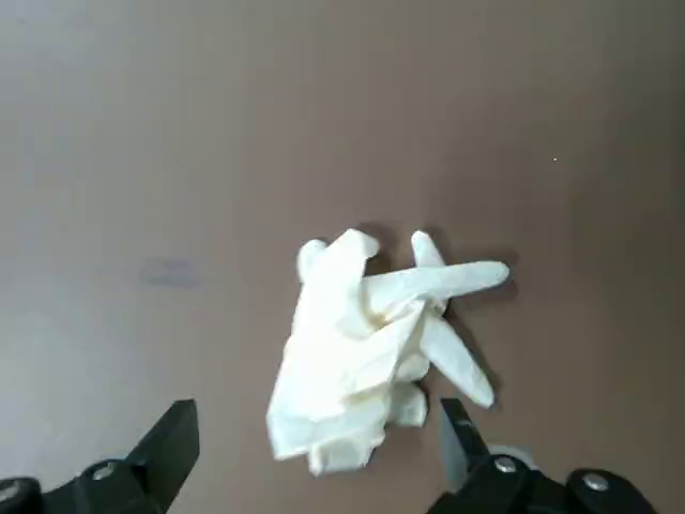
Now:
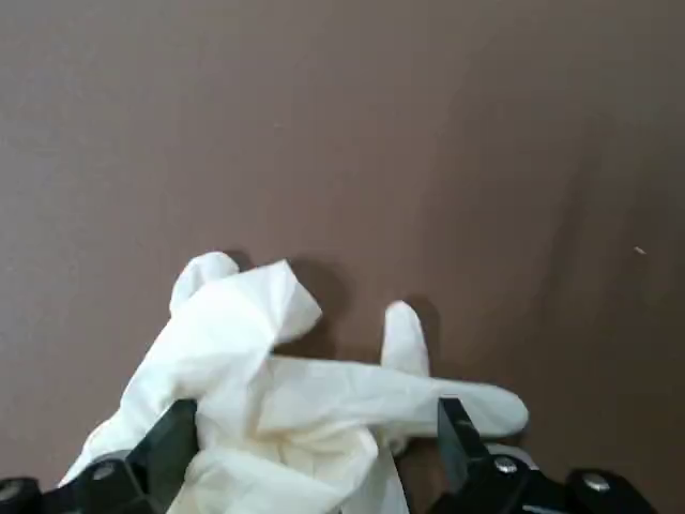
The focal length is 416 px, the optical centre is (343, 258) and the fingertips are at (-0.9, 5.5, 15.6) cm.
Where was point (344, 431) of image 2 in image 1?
[407, 304]
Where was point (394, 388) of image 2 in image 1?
[427, 276]
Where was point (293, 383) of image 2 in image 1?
[377, 287]
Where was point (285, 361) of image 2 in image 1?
[370, 278]
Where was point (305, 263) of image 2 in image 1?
[367, 226]
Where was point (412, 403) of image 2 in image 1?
[439, 279]
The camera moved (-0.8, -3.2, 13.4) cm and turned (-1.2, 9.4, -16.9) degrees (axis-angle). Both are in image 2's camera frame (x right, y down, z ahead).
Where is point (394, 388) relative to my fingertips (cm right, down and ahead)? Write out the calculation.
In image 1: (427, 276)
Lens distortion: small
With the camera's turn undone = (427, 276) rotated by (1.2, -9.4, 16.9) degrees = (351, 280)
Disparity in y = 280 - 388 = -108 px
Pixels from centre = 280 - 258 = 22 px
Depth = (focal length * move down - pixels from centre * move ahead) / disparity = (416 * (-3.2) - 22 * 13.4) / (-108) = (-1331.2 - 294.8) / (-108) = -1626 / (-108) = 15.1 cm
Right of the camera = (x - centre x) * depth / focal length = (394 - 343) * 15.1 / 416 = 1.9 cm
Down from the camera = (y - centre y) * depth / focal length = (388 - 258) * 15.1 / 416 = 4.7 cm
From the fingertips = (right, down, depth) - fingertips = (1.9, 4.7, 15.1) - (-0.9, 5.5, 15.6) = (2.8, -0.8, -0.5) cm
Would closing now pinch that exact spot? maybe
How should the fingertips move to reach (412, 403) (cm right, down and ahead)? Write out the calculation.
In image 1: (439, 279)
Lens distortion: small
With the camera's turn undone = (439, 279) rotated by (1.2, -9.4, 16.9) degrees = (361, 287)
Disparity in y = 287 - 403 = -116 px
Pixels from centre = 287 - 258 = 29 px
Depth = (focal length * move down - pixels from centre * move ahead) / disparity = (416 * (-3.2) - 29 * 13.4) / (-116) = (-1331.2 - 388.6) / (-116) = -1719.8 / (-116) = 14.8 cm
Right of the camera = (x - centre x) * depth / focal length = (412 - 343) * 14.8 / 416 = 2.5 cm
Down from the camera = (y - centre y) * depth / focal length = (403 - 258) * 14.8 / 416 = 5.2 cm
From the fingertips = (right, down, depth) - fingertips = (2.5, 5.2, 14.8) - (-0.9, 5.5, 15.6) = (3.4, -0.3, -0.8) cm
Would closing now pinch that exact spot? maybe
